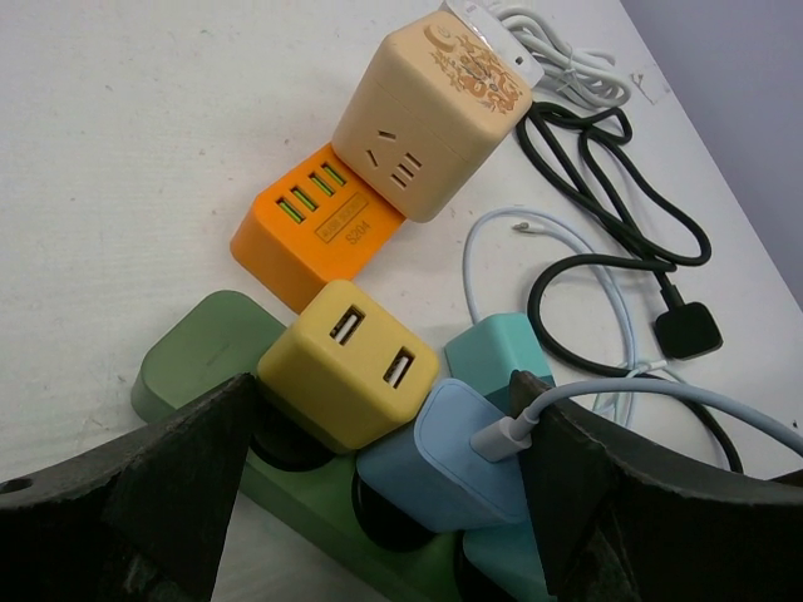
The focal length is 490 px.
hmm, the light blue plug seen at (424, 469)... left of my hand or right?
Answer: Right
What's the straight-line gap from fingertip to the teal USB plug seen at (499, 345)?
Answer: 0.078 m
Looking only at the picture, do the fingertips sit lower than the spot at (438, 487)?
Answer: No
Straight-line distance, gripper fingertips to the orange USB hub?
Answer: 0.076 m
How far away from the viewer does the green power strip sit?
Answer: 0.159 m
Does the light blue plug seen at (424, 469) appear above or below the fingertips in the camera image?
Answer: Below
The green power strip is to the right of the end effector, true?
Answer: No
